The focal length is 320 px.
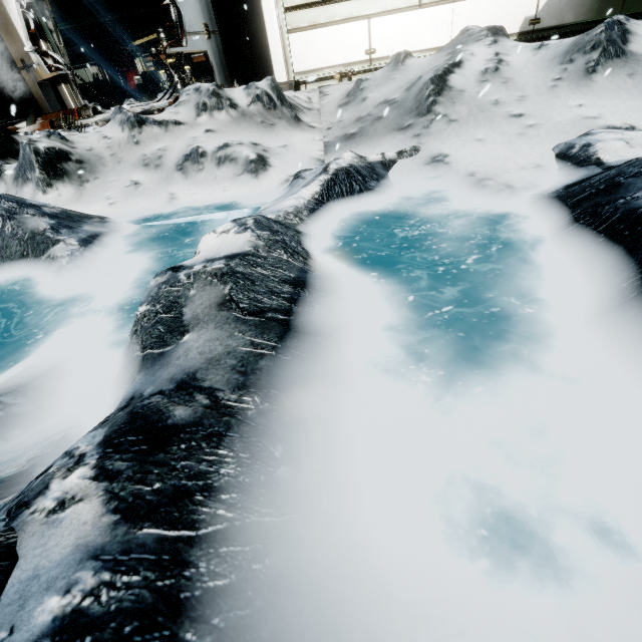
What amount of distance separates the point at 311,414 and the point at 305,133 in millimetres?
5225

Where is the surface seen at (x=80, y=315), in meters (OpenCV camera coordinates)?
(-1.73, -0.04, 2.31)

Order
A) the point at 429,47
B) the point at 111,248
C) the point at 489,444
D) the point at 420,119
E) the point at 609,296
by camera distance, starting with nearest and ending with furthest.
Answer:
the point at 489,444
the point at 609,296
the point at 111,248
the point at 420,119
the point at 429,47

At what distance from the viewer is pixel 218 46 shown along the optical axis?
23.9 feet

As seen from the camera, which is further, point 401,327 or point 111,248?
point 111,248

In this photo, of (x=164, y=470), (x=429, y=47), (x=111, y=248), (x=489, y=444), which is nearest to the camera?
(x=164, y=470)

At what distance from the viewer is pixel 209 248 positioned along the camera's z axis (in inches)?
84.9

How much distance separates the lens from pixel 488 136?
374cm

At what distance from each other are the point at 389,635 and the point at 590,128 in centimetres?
478

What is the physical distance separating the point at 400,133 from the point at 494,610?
15.6 feet

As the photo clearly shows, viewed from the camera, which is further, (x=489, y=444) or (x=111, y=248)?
(x=111, y=248)

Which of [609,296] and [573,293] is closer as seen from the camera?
[609,296]

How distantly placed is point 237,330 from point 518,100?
15.8 ft

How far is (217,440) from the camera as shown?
42.6 inches

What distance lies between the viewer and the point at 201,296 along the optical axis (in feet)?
5.48

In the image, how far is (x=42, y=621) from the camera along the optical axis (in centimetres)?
67

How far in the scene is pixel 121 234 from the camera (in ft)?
11.3

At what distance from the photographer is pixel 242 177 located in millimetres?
4129

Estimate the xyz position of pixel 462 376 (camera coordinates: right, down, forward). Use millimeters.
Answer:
(697, 273, 1575)

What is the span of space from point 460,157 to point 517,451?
10.9ft

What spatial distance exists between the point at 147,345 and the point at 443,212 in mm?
2597

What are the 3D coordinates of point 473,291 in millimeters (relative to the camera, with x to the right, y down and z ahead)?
(1006, -195, 2111)

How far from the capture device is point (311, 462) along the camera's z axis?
1.14 metres
